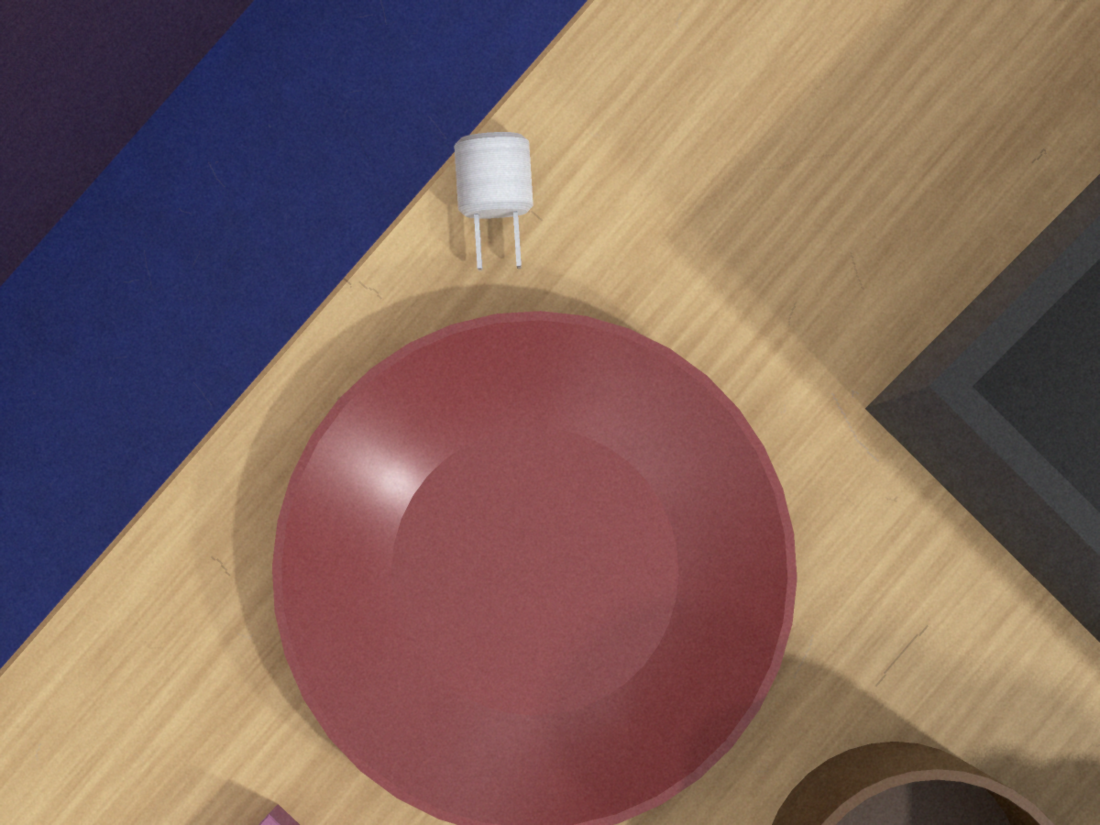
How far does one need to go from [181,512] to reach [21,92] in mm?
679

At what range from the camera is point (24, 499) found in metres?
1.562

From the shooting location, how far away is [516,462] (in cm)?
70.1

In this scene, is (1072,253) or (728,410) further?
(728,410)

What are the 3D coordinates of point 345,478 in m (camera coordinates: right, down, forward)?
(-0.066, 0.021, 0.689)

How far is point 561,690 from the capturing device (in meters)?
0.698

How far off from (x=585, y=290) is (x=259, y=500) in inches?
5.02

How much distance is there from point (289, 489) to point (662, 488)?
12.1cm

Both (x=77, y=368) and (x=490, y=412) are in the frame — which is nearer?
(x=490, y=412)

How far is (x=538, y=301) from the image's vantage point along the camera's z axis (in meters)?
0.708

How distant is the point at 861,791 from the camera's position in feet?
2.043

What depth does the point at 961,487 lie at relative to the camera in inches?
26.67

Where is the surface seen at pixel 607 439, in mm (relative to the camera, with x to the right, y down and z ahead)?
(19, 9, 701)

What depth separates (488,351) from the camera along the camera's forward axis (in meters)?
0.688

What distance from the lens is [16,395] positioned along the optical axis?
5.136ft

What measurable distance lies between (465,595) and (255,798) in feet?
0.314

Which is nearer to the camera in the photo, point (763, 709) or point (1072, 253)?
point (1072, 253)
